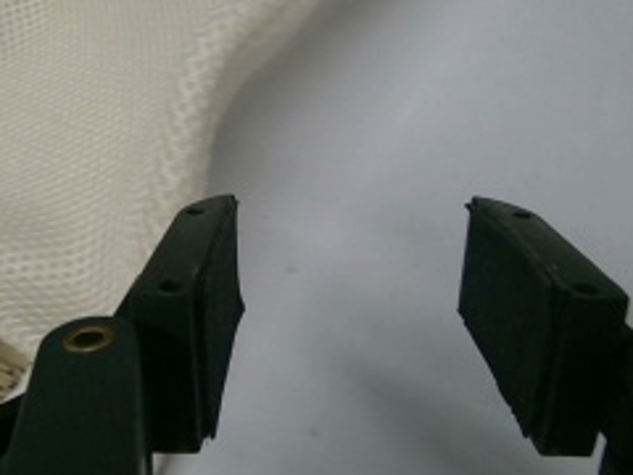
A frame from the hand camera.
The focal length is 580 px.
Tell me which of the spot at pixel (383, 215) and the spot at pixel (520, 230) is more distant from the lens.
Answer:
the spot at pixel (383, 215)
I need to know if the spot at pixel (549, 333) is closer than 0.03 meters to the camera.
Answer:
no
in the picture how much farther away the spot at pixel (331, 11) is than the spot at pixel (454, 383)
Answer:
about 0.072 meters
